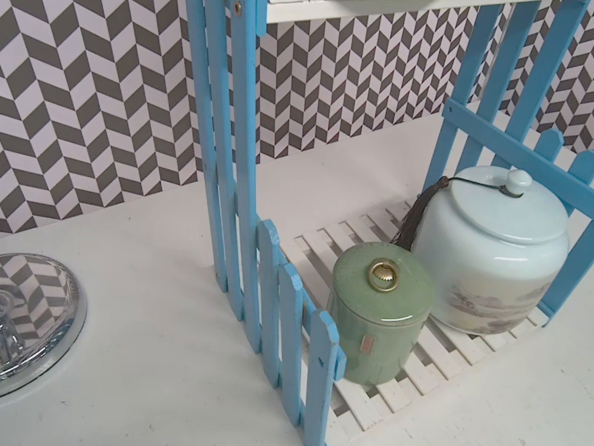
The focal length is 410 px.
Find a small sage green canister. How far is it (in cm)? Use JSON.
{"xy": [380, 296], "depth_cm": 31.6}
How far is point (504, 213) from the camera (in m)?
0.34
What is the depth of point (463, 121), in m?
0.44
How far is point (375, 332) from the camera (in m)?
0.31
